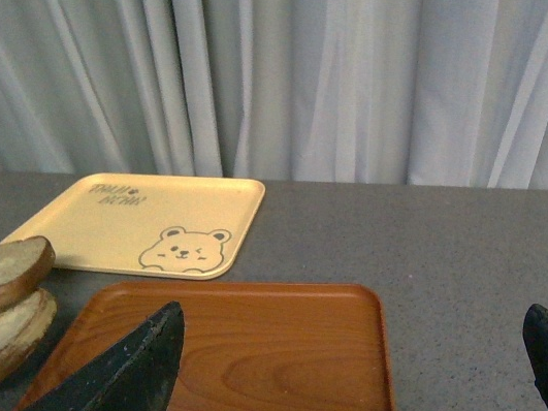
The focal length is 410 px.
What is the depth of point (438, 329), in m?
0.409
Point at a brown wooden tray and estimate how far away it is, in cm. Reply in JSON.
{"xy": [284, 382], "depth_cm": 35.9}
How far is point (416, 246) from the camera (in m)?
0.526
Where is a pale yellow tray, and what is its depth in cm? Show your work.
Position in the image: (151, 225)
Edge pixels: (28, 220), (246, 230)
Span in pixels = √((246 − 28)² + (230 − 220)²) = 218 px
Real span ≈ 30.7 cm
Distance = focal length × real span ÷ span in pixels = 410 × 30.7 ÷ 218 = 57.7 cm
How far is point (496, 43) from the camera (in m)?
0.513
